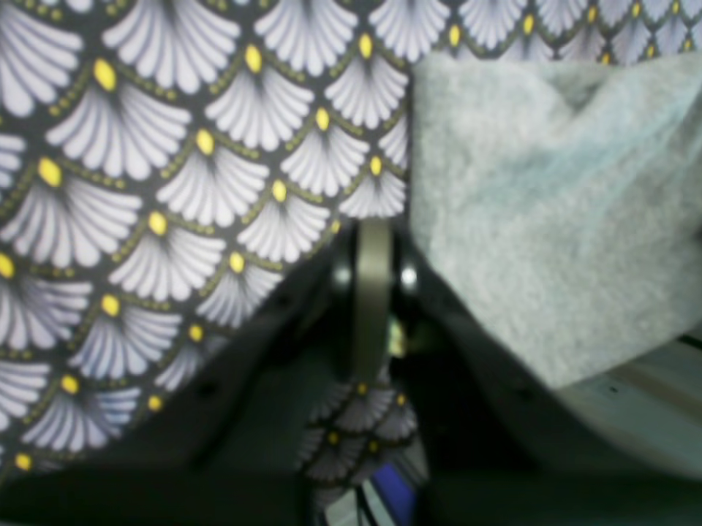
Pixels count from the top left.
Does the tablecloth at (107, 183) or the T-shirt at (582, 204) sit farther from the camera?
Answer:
the T-shirt
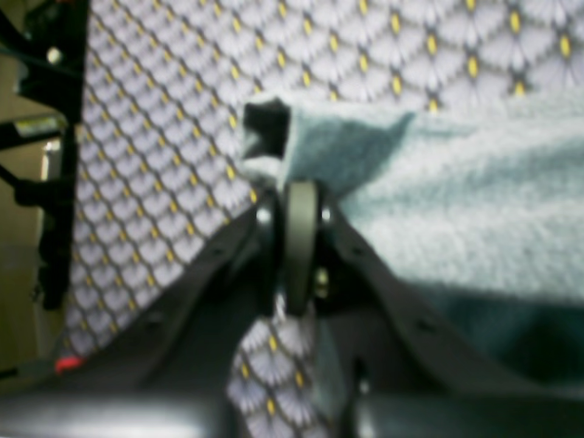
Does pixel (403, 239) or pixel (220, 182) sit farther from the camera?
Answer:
pixel (220, 182)
